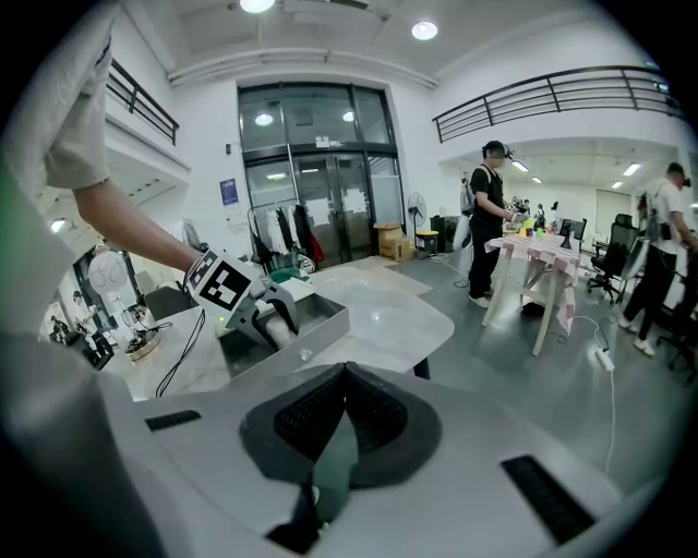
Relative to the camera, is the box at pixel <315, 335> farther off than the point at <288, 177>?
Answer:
no
